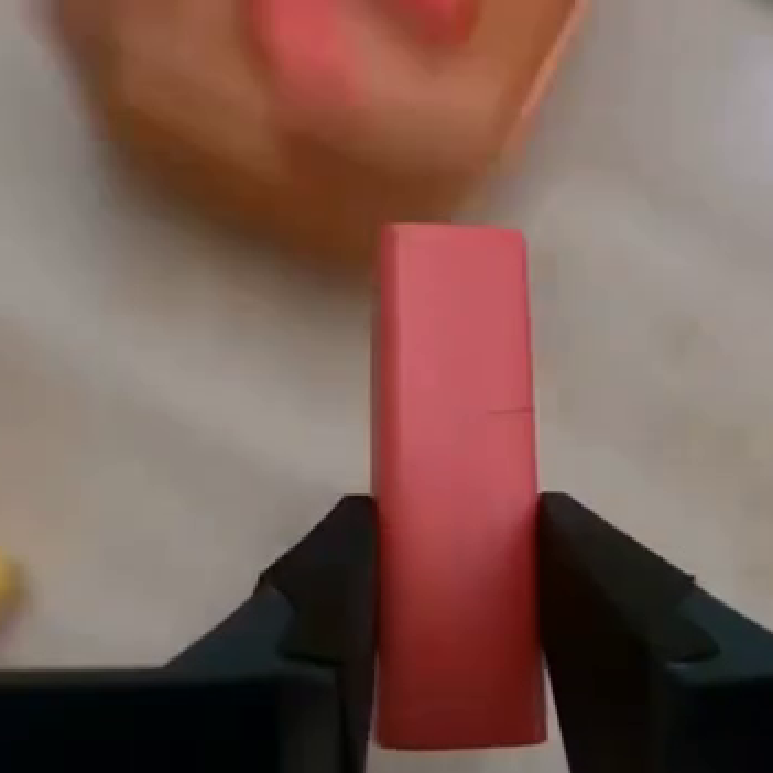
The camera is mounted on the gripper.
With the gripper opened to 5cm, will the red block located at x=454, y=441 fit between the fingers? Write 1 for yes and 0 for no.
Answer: 1
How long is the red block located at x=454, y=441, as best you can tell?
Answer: 7.1cm
